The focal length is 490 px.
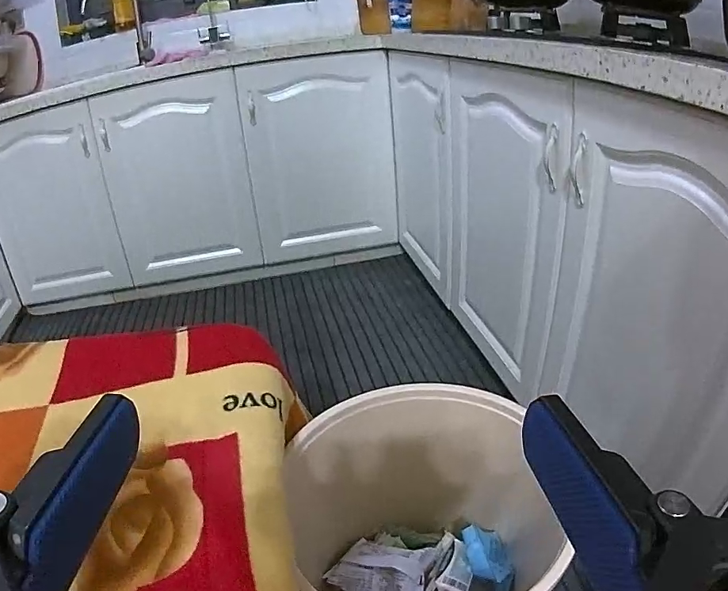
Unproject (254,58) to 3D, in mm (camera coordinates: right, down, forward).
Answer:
(-309, -686, 1276)

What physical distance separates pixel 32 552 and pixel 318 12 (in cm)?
204.4

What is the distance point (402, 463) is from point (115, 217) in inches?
51.01

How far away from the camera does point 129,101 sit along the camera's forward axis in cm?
124.5

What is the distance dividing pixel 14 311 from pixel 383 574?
1570 mm

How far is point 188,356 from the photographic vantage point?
437 millimetres

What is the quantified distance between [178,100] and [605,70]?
119.3cm

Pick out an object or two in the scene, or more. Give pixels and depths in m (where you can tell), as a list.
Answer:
- crumpled trash (419,571): 0.447 m
- cream bin (546,559)

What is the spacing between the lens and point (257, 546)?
0.270 metres

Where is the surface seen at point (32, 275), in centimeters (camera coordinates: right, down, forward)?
(-114.8, -5.4, 141.9)

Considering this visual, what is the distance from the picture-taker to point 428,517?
1.808ft

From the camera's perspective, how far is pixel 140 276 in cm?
152.4

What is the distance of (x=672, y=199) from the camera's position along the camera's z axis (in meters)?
0.476

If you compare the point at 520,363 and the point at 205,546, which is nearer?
the point at 205,546

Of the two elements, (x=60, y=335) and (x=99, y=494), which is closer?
(x=99, y=494)

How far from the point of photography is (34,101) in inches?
45.18

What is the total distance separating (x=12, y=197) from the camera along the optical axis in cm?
126.8

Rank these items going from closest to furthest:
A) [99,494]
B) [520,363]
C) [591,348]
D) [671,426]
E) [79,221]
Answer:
[99,494] < [671,426] < [591,348] < [520,363] < [79,221]
